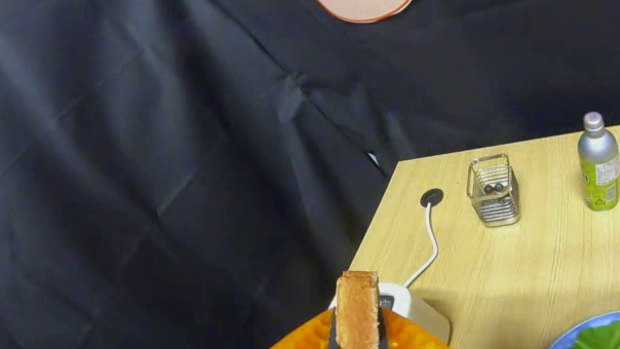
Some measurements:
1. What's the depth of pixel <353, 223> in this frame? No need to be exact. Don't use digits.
one thousand one hundred twenty-one millimetres
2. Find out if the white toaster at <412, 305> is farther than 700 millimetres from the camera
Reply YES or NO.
NO
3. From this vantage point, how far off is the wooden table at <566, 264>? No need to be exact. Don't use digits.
three hundred eighty-one millimetres
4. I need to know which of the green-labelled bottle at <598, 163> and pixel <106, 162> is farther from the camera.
pixel <106, 162>
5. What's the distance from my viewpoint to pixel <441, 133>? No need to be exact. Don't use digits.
nine hundred fourteen millimetres
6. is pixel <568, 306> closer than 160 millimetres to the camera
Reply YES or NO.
NO
